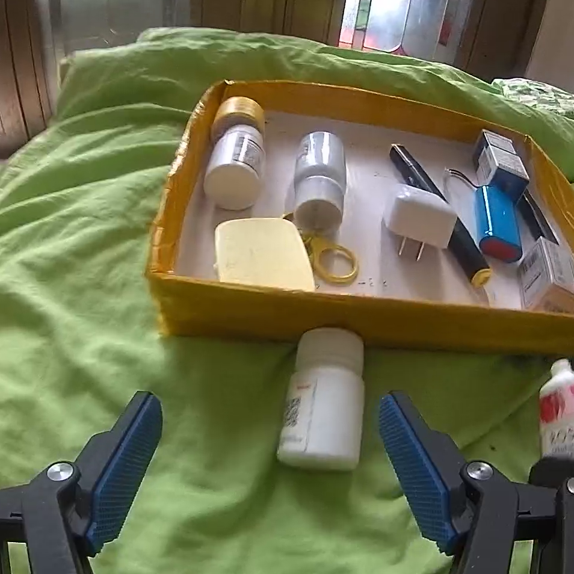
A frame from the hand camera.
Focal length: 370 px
**Question:** So the gripper opens to 1.6 centimeters. Is the white pill bottle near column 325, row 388 narrow enough for it? True or false?
**Answer:** False

**Question:** To get the shallow yellow cardboard tray near column 195, row 307 over to the white pill bottle, would it have to go right or left in the image?
**Answer:** Right

